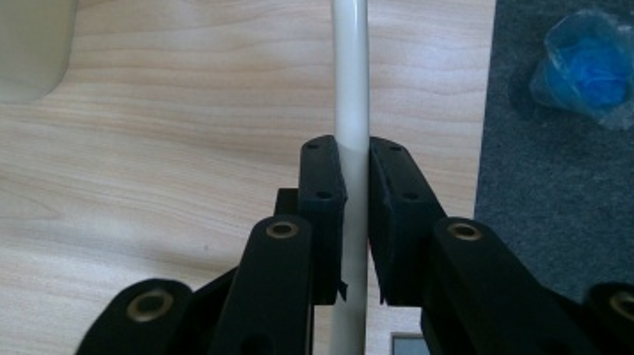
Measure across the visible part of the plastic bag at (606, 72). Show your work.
Actual span ≈ 17.4 cm
Endpoints: (592, 116), (626, 17)
Span in the image = √((626 - 592)² + (116 - 17)²) = 105 px
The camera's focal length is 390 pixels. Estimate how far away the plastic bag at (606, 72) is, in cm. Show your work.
Depth = focal length × actual span / span in the image = 390 × 17.4 / 105 = 64.6 cm
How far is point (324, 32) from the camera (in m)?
0.23
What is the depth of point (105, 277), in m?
0.21
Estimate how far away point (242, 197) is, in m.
0.22
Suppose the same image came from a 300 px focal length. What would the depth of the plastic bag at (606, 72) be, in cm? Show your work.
Depth = focal length × actual span / span in the image = 300 × 17.4 / 105 = 49.7 cm
